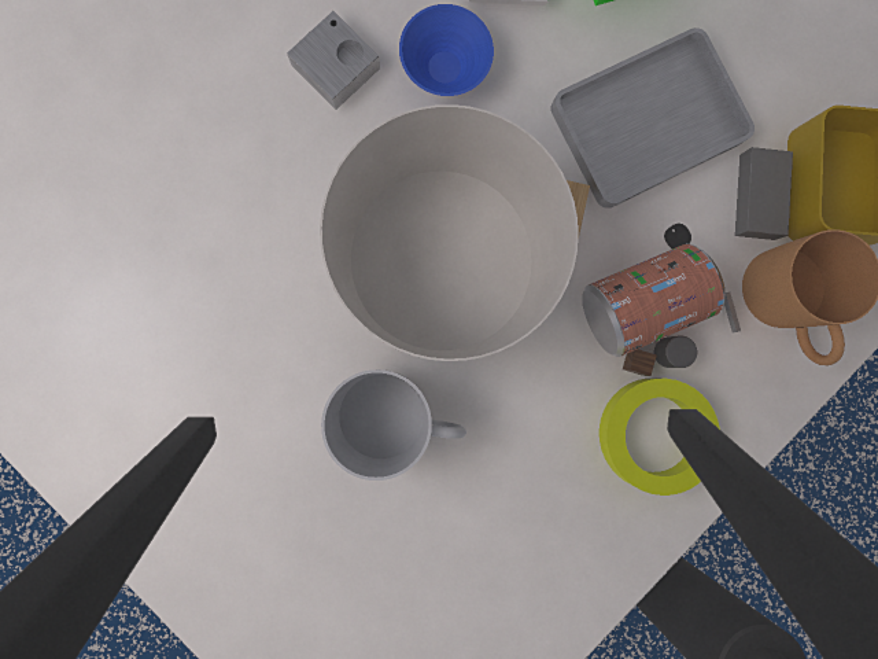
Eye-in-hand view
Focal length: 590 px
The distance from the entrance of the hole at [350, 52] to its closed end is 1.0 cm.
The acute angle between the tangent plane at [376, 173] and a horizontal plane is 84 degrees.
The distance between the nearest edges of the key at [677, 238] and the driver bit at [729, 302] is 3.7 cm.
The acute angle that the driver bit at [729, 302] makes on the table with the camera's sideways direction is 75 degrees.
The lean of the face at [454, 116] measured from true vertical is 0 degrees.
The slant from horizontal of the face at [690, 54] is 0 degrees.
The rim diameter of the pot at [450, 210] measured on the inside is 20.0 cm.
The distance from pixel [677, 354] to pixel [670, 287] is 7.8 cm.
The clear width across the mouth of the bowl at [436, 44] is 8.6 cm.
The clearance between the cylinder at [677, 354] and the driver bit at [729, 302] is 5.2 cm.
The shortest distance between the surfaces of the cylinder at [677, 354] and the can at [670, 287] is 0.6 cm.
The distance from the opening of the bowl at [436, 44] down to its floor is 3.4 cm.
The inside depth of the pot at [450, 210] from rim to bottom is 12.8 cm.
